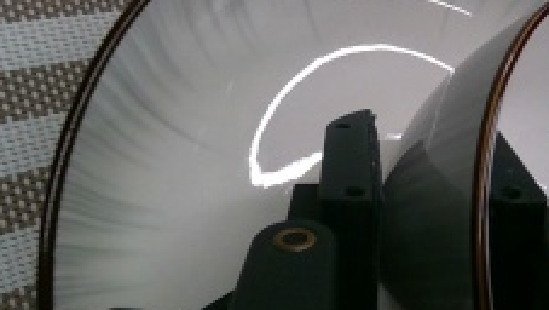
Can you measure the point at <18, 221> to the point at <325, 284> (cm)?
Around 7.9 cm.
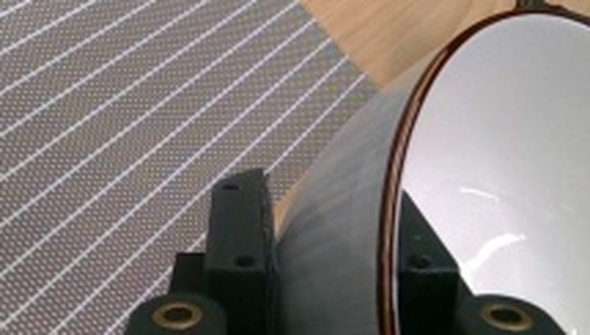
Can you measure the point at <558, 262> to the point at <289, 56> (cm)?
Around 16.4 cm.
